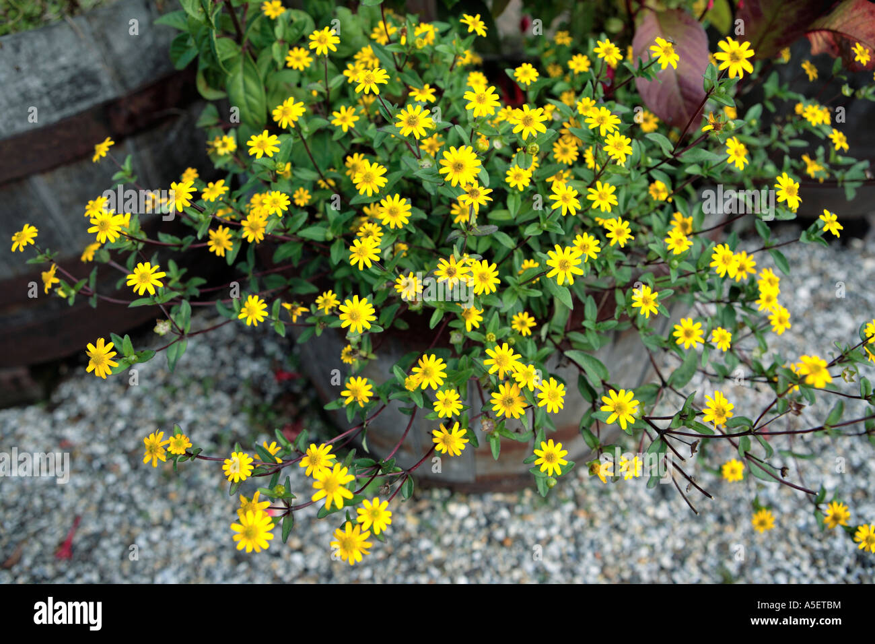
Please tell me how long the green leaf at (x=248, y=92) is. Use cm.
About 7.8 centimetres.
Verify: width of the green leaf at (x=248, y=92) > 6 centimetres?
No.
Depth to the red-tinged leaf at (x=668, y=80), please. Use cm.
About 86.2 centimetres.
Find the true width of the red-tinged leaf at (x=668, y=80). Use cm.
About 7.8 centimetres.
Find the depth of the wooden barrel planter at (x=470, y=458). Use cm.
About 103.2 centimetres.
